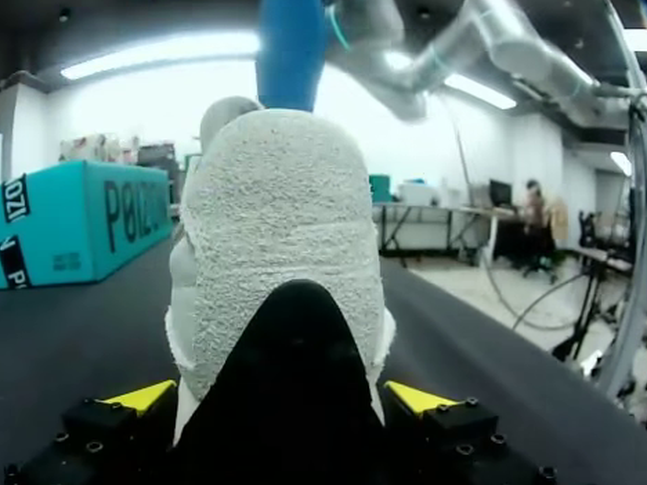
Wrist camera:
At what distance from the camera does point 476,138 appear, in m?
3.70 metres
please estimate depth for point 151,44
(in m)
2.04 metres
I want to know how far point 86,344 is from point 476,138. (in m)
4.61 metres
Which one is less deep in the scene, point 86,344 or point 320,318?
point 320,318
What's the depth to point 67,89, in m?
2.23 metres
